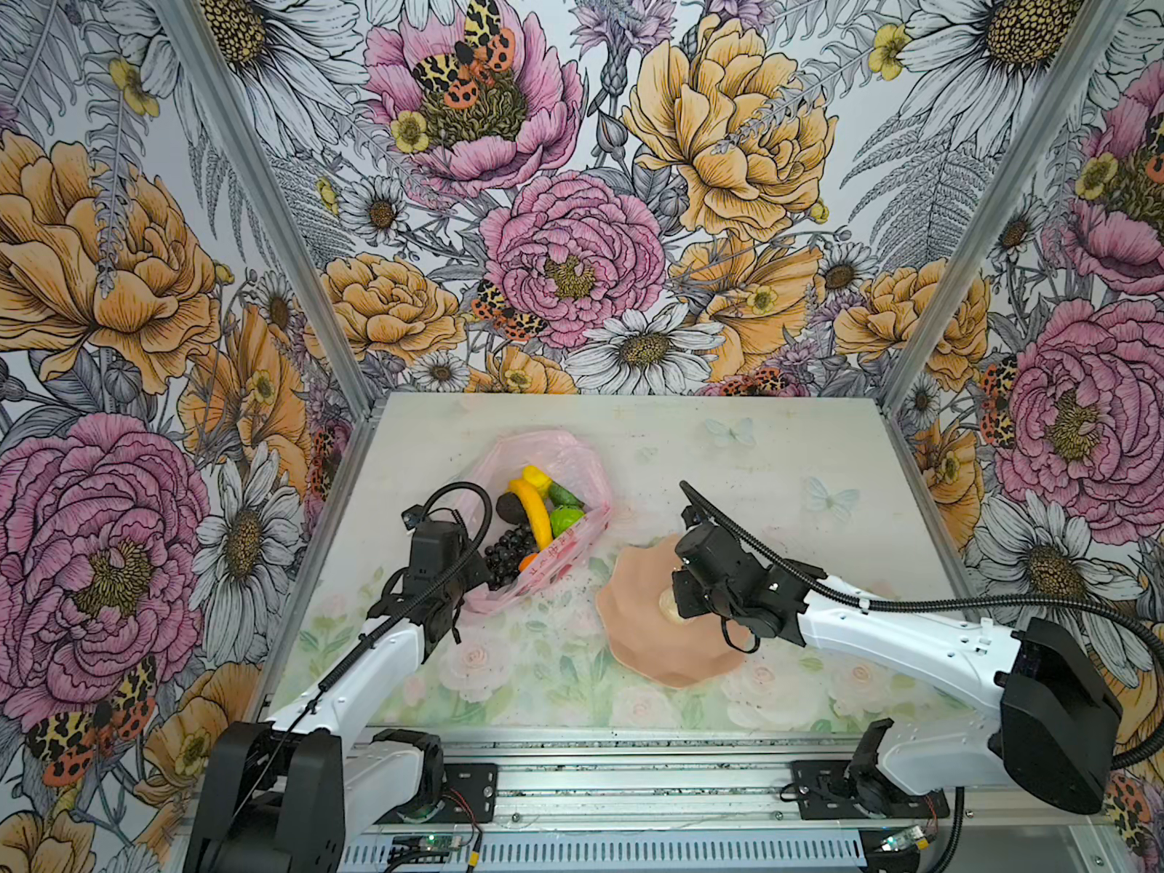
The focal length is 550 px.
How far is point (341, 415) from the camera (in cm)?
119.7
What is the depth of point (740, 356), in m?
1.180
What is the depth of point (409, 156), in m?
0.881
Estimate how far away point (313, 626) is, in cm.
91.2
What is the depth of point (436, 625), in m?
0.636
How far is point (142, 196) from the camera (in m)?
0.676
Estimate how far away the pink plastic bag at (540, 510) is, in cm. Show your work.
Edge pixels: (533, 590), (548, 429)
Physical size ≈ 29.4 cm
Size in the image = √((548 − 533)² + (590 − 429)²) = 162 px
Distance from the camera = focal length × physical size / size in the image = 550 × 29.4 / 162 = 99.8 cm
